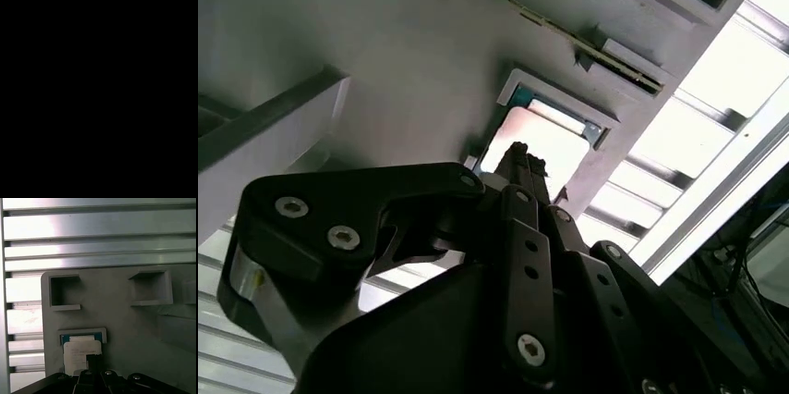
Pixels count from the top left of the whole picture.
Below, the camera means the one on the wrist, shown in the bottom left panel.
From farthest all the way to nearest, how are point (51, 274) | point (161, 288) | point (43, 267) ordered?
point (43, 267) > point (161, 288) > point (51, 274)

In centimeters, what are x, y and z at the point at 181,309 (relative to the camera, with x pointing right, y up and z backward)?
(10.4, -1.7, -21.2)

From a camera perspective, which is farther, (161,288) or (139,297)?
(139,297)

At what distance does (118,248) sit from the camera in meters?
0.214

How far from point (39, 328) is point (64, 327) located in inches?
1.30

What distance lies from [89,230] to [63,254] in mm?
45

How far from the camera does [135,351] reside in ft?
0.665

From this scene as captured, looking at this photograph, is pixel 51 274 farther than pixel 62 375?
Yes

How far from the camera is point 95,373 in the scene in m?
0.116

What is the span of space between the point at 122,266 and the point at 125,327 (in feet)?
0.256

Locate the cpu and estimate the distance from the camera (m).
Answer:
[78, 350], 0.180 m

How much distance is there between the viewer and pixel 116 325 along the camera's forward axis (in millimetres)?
202

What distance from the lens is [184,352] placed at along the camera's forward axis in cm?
20.9

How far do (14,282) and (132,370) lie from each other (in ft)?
0.602

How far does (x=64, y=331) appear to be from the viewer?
0.185 metres

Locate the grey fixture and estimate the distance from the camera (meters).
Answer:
[130, 325], 0.204 meters

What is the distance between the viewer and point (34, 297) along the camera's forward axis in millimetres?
200

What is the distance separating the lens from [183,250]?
22.2cm

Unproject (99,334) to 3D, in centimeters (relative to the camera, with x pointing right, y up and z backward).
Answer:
(0.2, -4.4, -18.6)
